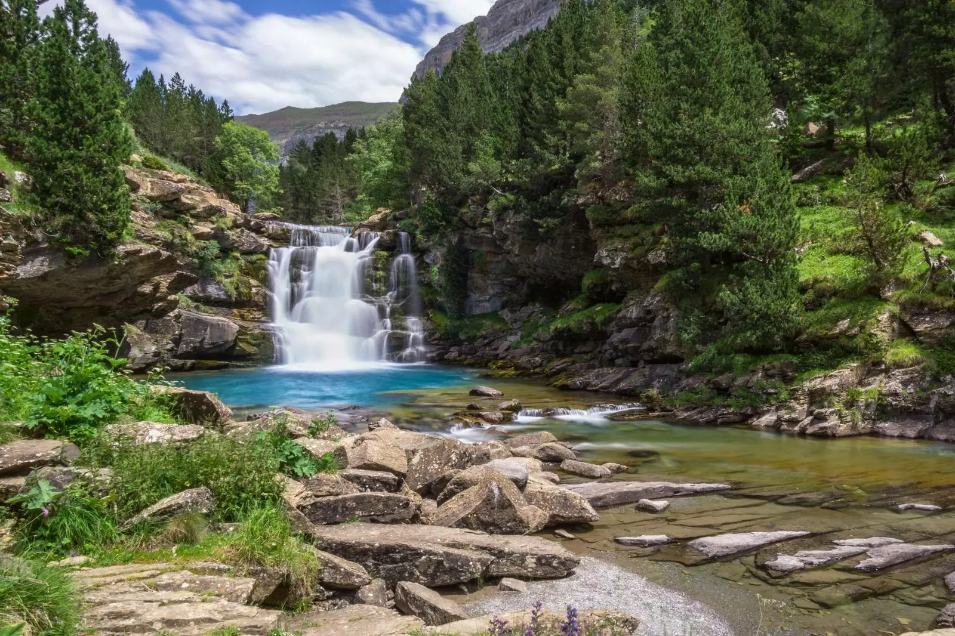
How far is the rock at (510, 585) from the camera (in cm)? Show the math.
Edges: (498, 584), (526, 587)
Real span: about 37.0 cm
Span in the image = sqrt((526 - 498)^2 + (587 - 584)^2) = 28 px
Focal length: about 540 px
Depth = focal length * real span / span in the image = 540 * 37.0 / 28 = 713.6 cm
